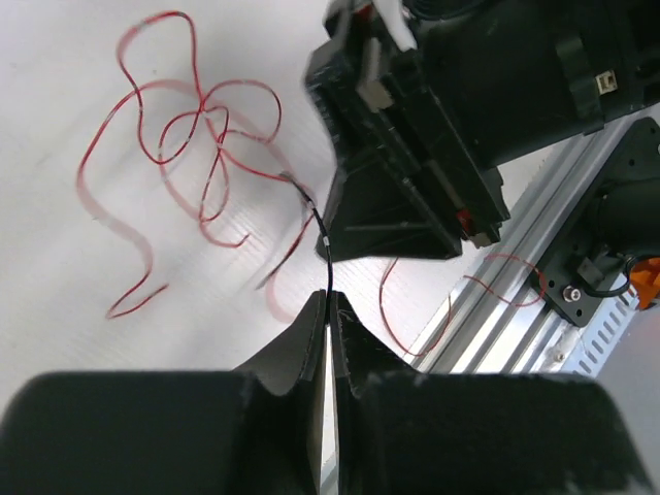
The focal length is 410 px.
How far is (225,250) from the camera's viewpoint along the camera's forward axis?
26.7 centimetres

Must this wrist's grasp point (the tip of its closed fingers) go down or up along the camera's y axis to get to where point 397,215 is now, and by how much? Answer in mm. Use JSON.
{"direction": "up", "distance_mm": 34}

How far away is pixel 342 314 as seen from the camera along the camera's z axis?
0.12 m

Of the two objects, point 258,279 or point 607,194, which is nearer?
point 258,279

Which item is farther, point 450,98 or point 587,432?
point 450,98

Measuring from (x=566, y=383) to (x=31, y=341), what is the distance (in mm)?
284

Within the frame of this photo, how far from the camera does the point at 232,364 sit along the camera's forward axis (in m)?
0.27

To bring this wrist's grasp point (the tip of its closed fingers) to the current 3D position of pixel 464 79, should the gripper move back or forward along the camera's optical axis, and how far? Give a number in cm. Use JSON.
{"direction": "back", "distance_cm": 1.9}

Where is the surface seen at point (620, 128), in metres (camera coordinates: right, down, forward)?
(0.264, -0.115, 0.367)

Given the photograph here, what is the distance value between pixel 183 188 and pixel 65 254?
3.10 inches

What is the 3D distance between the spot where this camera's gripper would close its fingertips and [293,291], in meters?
0.14

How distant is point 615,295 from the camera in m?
0.35

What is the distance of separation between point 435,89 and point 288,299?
181mm

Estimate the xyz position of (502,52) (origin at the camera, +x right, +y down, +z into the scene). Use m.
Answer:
(0.053, -0.062, 0.124)

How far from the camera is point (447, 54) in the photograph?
0.13 m

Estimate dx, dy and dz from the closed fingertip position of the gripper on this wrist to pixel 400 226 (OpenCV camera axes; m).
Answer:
(0.033, -0.030, 0.035)

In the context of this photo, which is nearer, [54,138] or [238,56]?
[54,138]

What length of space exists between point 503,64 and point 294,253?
0.606ft

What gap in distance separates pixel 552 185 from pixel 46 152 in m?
0.38

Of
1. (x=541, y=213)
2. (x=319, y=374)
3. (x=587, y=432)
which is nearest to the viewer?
(x=587, y=432)

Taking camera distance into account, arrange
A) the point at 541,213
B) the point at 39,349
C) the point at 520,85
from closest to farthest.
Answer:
the point at 520,85, the point at 39,349, the point at 541,213

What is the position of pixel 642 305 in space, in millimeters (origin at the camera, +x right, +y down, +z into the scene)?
(298, 50, 384)

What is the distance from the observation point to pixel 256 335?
0.27 metres

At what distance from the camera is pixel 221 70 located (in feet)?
0.86

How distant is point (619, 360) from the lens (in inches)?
14.84

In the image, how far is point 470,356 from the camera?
32.6cm

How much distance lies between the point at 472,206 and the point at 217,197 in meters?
0.17
